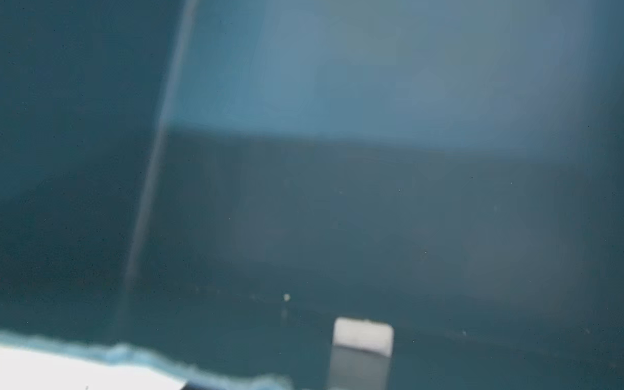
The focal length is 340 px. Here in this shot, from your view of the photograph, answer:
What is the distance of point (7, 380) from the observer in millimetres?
140

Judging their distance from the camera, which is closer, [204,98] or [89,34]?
[89,34]

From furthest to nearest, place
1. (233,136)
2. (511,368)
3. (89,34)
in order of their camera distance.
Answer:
(233,136)
(89,34)
(511,368)

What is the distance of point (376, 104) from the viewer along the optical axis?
0.110m

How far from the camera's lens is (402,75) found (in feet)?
0.357

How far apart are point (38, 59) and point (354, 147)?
83 mm

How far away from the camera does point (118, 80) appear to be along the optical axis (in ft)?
0.361

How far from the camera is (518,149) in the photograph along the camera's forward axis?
0.097m

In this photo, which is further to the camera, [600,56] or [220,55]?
[220,55]

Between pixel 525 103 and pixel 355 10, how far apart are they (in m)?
0.064

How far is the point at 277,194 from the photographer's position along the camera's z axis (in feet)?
0.381

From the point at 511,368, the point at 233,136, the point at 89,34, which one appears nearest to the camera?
the point at 511,368

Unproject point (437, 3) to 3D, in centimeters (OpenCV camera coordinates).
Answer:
(4.3, -6.0, 10.8)

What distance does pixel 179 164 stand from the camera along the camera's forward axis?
0.404 feet

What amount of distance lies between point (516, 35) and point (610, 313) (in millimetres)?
83

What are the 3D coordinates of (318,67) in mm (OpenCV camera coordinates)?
(3, -41, 116)

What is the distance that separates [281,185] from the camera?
0.116m

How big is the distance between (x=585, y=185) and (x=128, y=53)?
0.471 feet

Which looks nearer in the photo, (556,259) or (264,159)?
(556,259)

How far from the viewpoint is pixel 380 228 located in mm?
107

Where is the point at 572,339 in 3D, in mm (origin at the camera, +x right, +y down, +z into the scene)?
(75, 39, 91)

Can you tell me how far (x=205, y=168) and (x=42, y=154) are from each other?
4.1 cm
